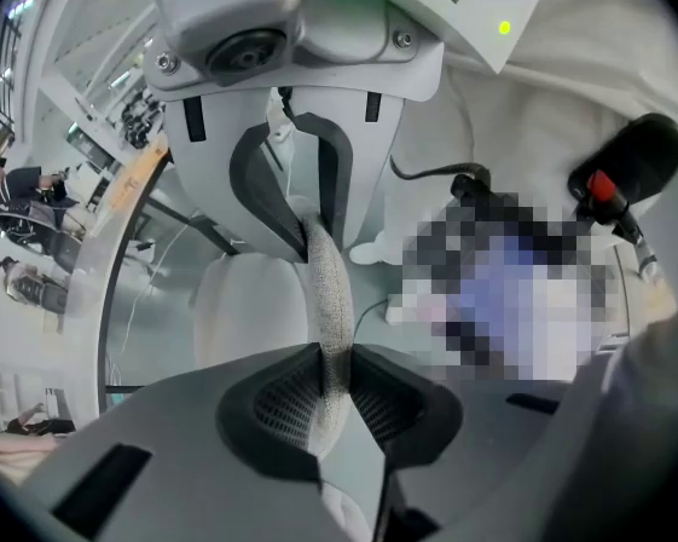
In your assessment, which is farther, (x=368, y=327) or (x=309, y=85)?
(x=368, y=327)

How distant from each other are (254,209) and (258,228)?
1.1 centimetres

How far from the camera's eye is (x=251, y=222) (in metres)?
0.09

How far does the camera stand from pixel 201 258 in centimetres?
123.0

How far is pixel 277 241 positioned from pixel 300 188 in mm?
1214

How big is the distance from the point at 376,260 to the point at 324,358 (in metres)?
0.82

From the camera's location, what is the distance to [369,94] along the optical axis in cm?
6.1

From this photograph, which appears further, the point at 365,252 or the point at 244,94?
the point at 365,252

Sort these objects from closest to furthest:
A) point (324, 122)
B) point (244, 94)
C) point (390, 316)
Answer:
point (244, 94) < point (324, 122) < point (390, 316)

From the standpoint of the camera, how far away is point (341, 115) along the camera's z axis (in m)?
0.06

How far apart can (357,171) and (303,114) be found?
40 millimetres

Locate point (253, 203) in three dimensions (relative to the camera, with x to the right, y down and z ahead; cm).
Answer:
(-4.4, -3.4, 8.4)

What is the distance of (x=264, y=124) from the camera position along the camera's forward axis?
0.06m

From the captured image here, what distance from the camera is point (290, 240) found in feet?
0.34

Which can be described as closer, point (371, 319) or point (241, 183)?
point (241, 183)

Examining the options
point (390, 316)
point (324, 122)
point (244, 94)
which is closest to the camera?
point (244, 94)

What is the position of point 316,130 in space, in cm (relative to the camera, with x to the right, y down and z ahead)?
(-1.0, -6.5, 7.0)

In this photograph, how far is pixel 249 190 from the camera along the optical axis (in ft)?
0.26

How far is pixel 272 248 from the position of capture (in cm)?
10.5

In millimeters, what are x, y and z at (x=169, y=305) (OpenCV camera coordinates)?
(-1330, 302, 1123)

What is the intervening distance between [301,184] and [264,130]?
4.118 feet

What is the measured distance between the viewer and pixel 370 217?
3.341ft
